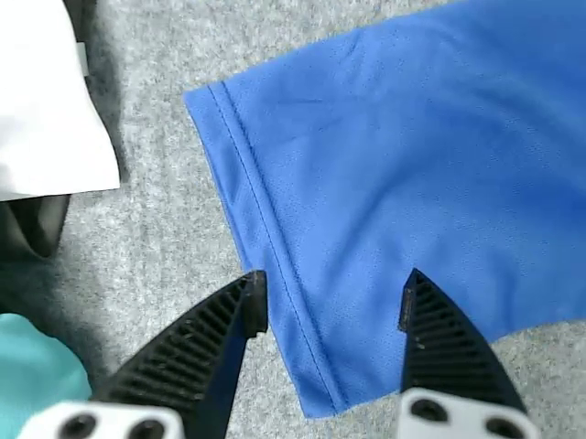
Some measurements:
Q1. Report the depth value at the point at (478, 293). [cm] Format: JSON
A1. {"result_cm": 19.8}

Q2. Any idea how far the point at (114, 88) is from the point at (520, 196)? [cm] Format: JSON
A2. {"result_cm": 18.9}

Q3. How far from the camera would you say the point at (326, 426) is? [cm] Format: JSON
A3. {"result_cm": 21.2}

Q4. What's the depth of the point at (292, 68) in this frame? [cm] Format: JSON
A4. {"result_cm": 18.6}

